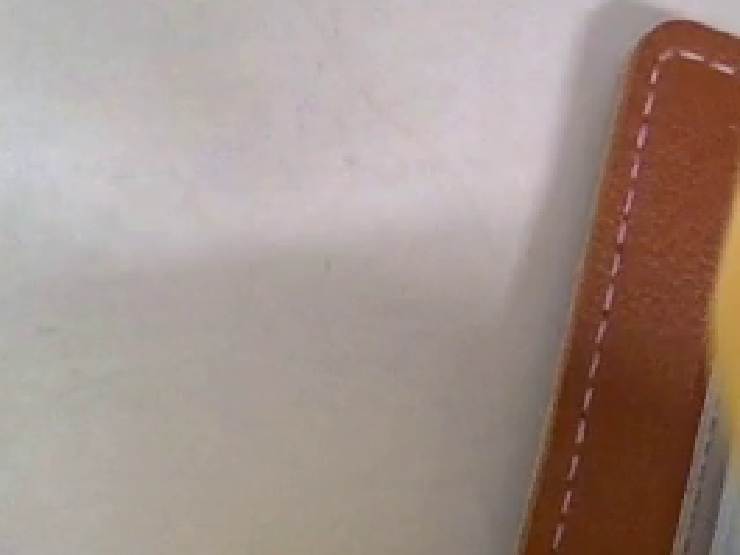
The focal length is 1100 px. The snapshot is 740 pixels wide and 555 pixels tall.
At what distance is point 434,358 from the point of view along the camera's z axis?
97 millimetres

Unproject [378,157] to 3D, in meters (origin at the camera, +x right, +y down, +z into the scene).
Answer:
(0.001, -0.011, 0.098)

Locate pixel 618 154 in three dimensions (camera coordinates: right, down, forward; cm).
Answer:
(2.2, -1.1, 9.4)

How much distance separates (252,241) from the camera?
96 millimetres

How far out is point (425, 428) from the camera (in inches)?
3.81

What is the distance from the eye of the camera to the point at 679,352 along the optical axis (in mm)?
92

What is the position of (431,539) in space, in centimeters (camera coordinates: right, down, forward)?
(0.6, 2.3, 9.6)

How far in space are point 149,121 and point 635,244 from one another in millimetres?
42

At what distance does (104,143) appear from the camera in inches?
3.77

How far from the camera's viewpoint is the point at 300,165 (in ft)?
0.318

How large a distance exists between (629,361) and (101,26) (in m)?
0.052

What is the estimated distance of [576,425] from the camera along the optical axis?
0.092m

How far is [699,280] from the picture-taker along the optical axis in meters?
0.092

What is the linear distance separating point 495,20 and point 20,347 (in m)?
0.049

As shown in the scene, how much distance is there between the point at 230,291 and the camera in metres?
0.096

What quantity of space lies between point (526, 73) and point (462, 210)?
1.4 cm
